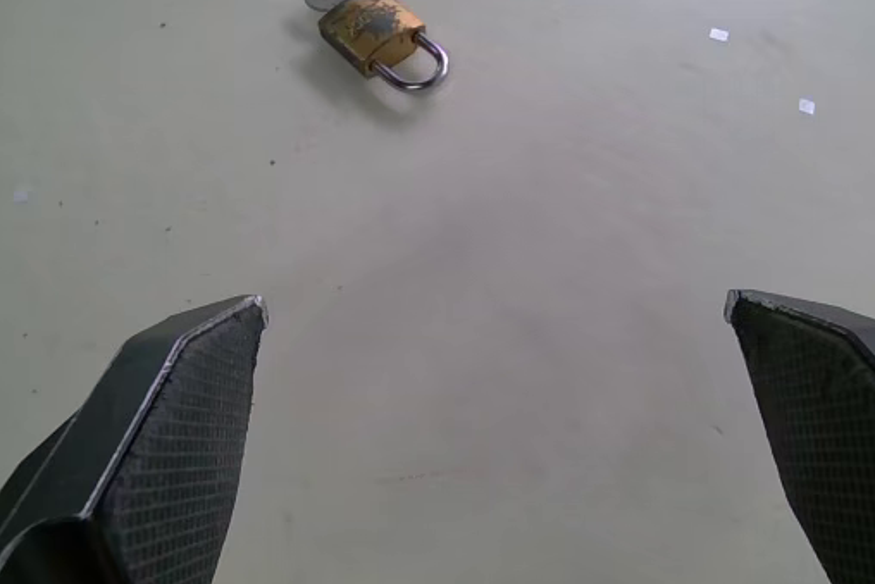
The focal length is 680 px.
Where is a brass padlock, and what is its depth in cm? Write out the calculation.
Pixel: (369, 24)
Edge pixels: (350, 61), (402, 5)
Size in pixels = √((402 - 350)² + (61 - 5)²) = 76 px
Real size ≈ 2.3 cm
Depth = focal length · real size / size in pixels = 680 · 2.3 / 76 = 20.6 cm
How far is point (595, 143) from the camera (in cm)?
18.6
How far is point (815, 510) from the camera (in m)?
0.079
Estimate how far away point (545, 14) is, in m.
0.209
